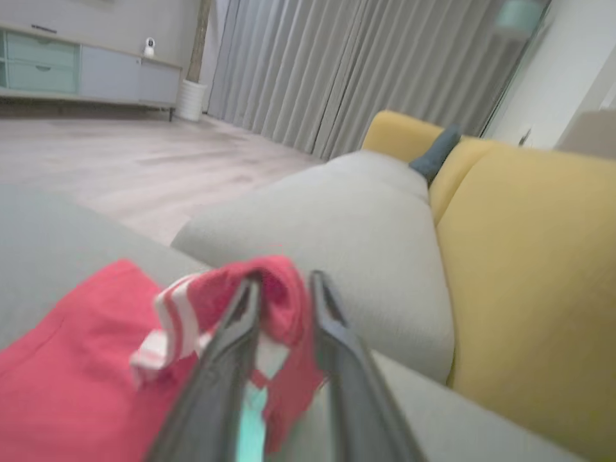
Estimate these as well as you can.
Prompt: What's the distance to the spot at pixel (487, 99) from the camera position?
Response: About 10 ft

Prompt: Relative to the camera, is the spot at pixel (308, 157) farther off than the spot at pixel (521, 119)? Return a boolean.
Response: True

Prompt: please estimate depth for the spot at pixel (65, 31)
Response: About 7 ft

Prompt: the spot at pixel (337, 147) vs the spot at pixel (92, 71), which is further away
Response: The spot at pixel (337, 147)

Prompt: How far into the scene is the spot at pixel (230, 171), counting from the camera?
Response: About 7 ft

